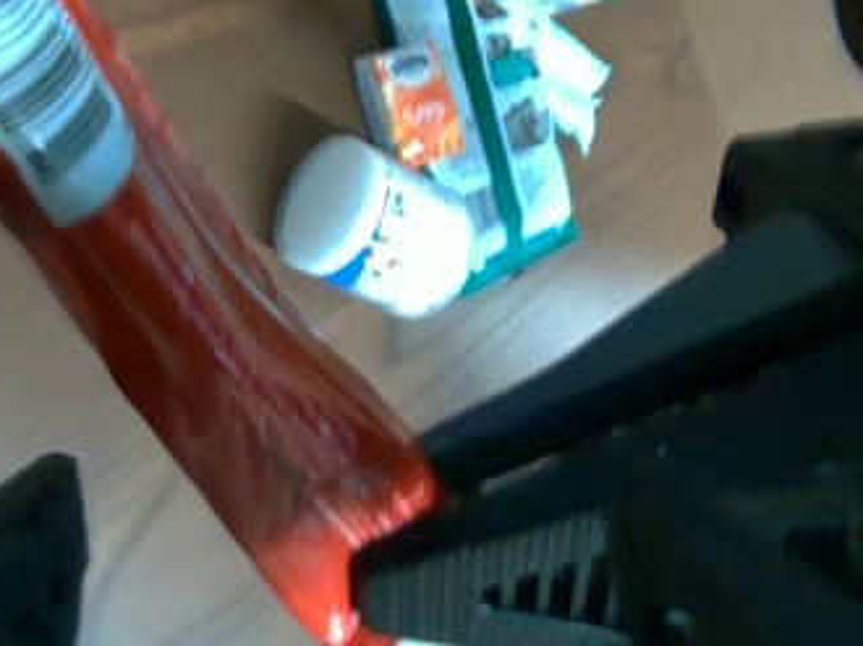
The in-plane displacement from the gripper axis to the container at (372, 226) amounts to 1 centimeter to the right and 13 centimeters down.
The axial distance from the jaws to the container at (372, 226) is 31 centimeters.
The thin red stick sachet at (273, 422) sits 1 centimeter from the gripper's fingertips.
